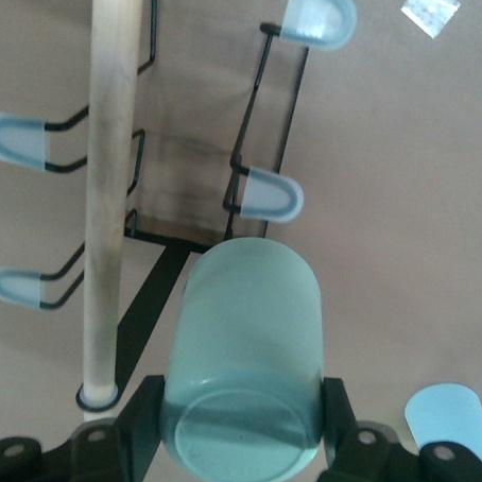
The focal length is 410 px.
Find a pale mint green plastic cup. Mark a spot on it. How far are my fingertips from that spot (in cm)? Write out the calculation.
Where the fingertips would meet: pixel (246, 397), depth: about 16.4 cm
Pale mint green plastic cup: pixel (241, 416), depth: about 13.1 cm
Forward = object depth - fingertip depth = 13.1 - 16.4 = -3.3 cm
Right of the fingertips: about 0.1 cm
Down from the fingertips: about -0.6 cm
Total distance = sqrt(forward^2 + right^2 + down^2) = sqrt((-3.3)^2 + 0.1^2 + (-0.6)^2) = 3.4 cm
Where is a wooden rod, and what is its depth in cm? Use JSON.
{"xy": [116, 12], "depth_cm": 11.2}
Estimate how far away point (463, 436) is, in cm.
36.1
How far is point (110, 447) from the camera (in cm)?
10.9
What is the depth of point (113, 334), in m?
0.173
